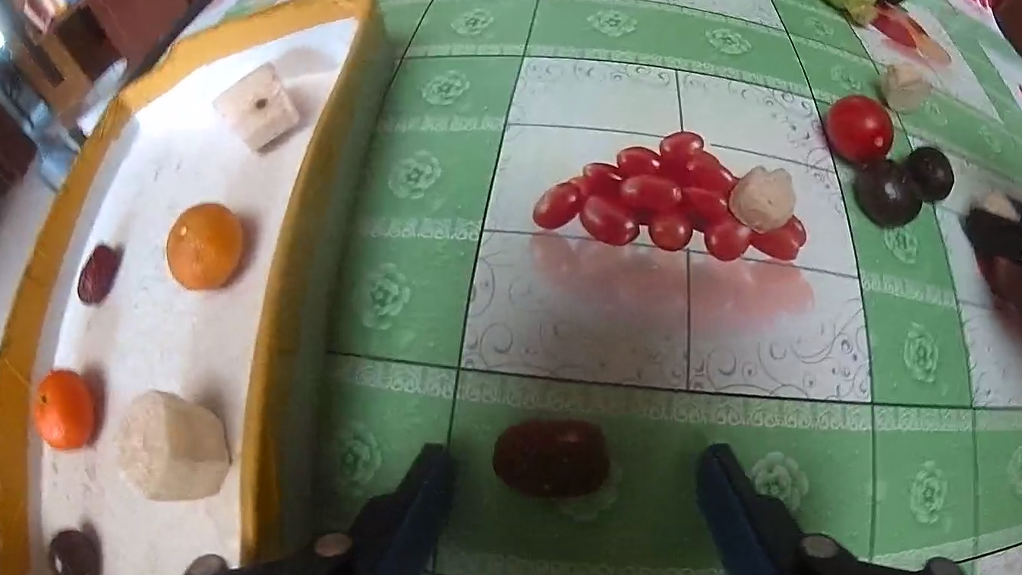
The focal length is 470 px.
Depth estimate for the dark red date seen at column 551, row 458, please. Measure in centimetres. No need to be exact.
Depth: 11 cm.
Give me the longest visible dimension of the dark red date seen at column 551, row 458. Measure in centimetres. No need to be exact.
Probably 3 cm.
